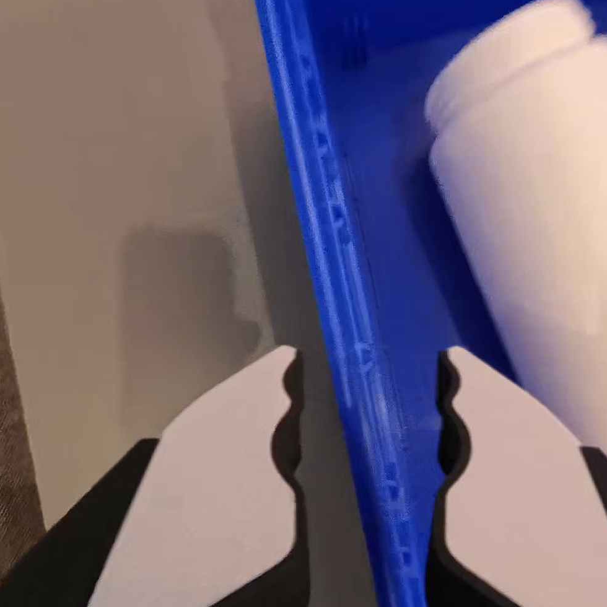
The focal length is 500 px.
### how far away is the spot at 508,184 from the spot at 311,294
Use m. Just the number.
0.10

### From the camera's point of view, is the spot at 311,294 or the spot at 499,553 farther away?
spot at 311,294

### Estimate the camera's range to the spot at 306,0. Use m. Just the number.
0.21

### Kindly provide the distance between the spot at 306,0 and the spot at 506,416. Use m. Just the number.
0.18

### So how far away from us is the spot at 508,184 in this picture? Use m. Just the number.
0.17

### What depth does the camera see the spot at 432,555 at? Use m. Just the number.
0.07

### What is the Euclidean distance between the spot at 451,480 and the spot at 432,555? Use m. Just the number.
0.02

